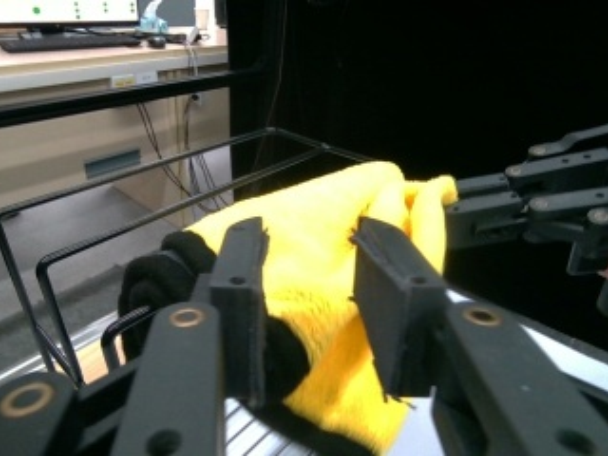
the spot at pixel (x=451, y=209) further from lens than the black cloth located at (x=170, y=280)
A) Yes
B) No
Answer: A
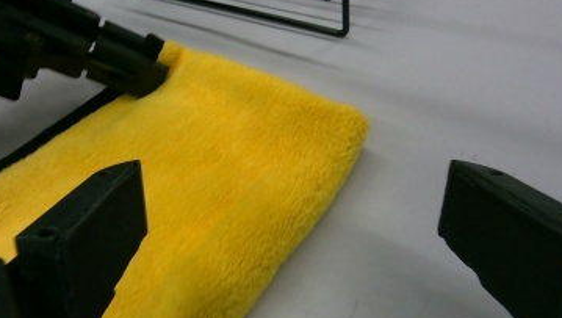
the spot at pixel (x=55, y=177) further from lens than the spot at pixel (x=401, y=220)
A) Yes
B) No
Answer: A
